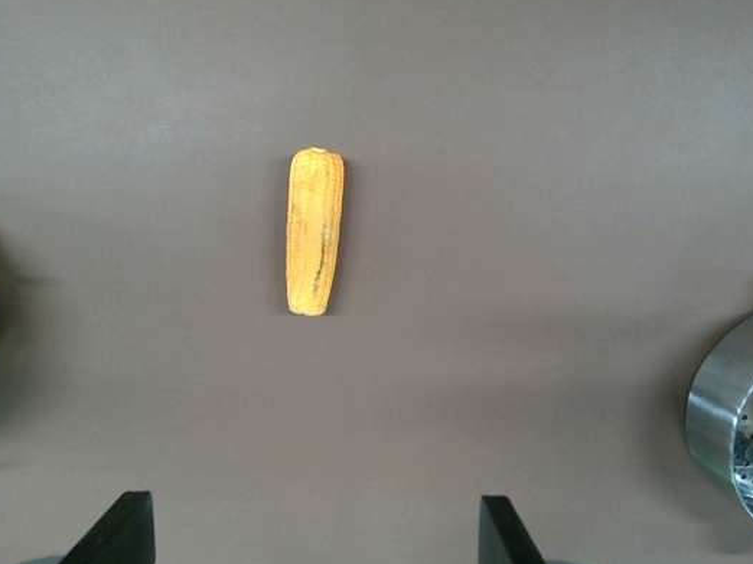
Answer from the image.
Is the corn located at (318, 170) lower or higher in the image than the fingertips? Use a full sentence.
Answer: In the image, the corn located at (318, 170) appears higher than the fingertips.
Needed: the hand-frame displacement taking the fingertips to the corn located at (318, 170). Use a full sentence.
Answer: For the jaws to reach the corn, they need to travel 2.2 centimetres left, 14.0 centimetres up and 34.9 centimetres forward.
